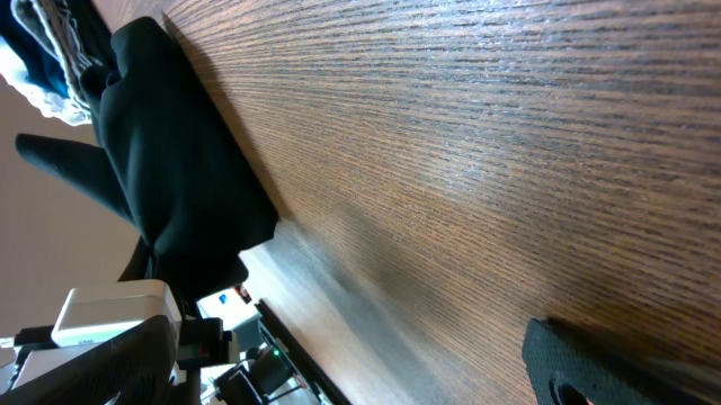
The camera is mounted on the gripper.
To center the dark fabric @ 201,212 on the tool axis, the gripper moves 104 millimeters to the left and 35 millimeters down.
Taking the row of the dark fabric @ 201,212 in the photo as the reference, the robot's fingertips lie below it.
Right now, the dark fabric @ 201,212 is 181 millimeters from the gripper tips.
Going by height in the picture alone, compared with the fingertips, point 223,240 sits higher.
